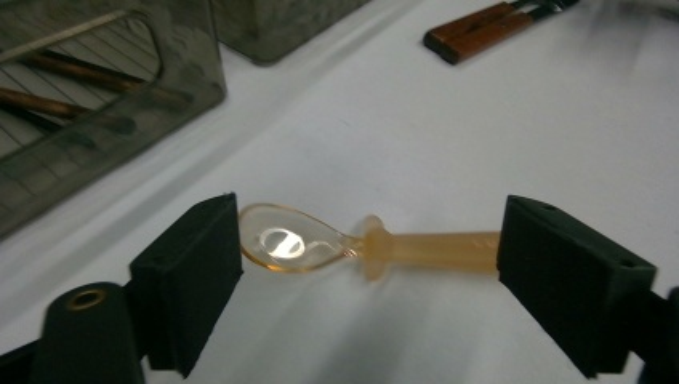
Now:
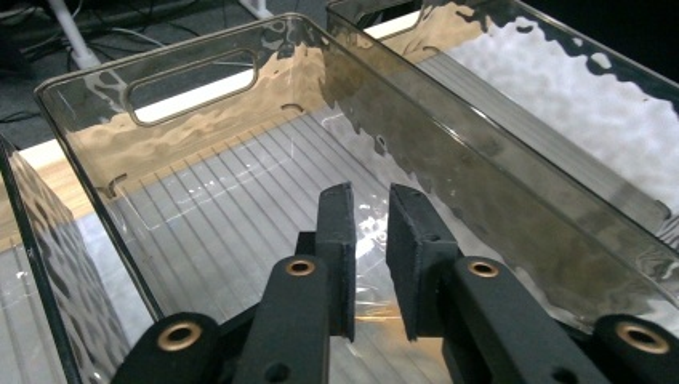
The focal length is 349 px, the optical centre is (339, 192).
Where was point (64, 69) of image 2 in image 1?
out of view
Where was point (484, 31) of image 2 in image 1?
out of view
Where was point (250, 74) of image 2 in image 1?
out of view
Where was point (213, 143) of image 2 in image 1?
out of view
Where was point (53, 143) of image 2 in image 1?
out of view
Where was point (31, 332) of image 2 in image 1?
out of view
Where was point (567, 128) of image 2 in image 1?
out of view
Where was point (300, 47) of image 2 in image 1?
out of view
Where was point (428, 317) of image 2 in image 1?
on the gripper
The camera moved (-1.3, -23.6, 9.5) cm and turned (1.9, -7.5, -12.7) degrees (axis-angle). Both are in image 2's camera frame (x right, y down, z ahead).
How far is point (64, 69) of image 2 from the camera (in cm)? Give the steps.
In image 1: out of view, so can't triangulate
Estimated depth ~ 120.2 cm
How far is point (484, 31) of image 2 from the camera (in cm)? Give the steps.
In image 1: out of view, so can't triangulate
Estimated depth ~ 31.4 cm
